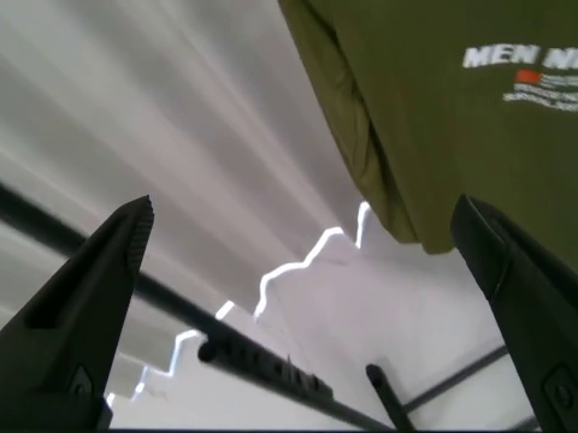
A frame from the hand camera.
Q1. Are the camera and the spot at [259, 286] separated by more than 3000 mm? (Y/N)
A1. N

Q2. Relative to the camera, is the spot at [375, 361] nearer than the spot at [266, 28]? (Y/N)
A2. N

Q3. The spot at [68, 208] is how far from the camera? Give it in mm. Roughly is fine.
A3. 900 mm

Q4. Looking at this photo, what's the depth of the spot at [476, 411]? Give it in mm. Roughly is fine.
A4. 884 mm

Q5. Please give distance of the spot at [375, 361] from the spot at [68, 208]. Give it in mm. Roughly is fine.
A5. 872 mm

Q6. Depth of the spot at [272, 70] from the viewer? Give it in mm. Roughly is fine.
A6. 891 mm

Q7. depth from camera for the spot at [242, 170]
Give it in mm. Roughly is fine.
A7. 1037 mm

